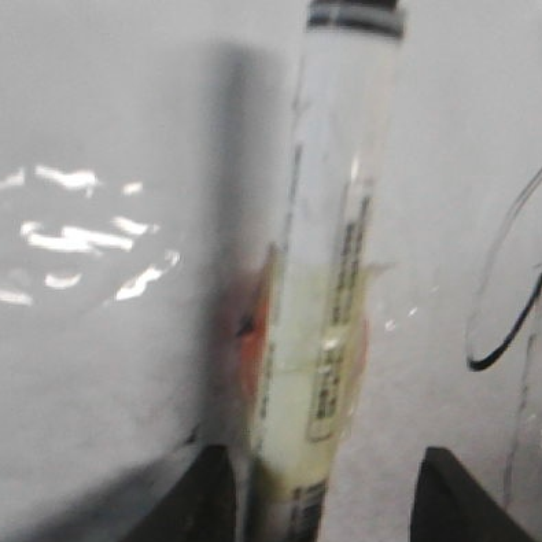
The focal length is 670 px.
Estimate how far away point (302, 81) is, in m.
0.109
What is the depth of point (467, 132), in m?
0.157
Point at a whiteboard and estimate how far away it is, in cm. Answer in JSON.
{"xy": [89, 158], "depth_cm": 11.0}
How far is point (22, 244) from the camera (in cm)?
10.8
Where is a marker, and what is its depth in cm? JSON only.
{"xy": [316, 328], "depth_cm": 11.4}
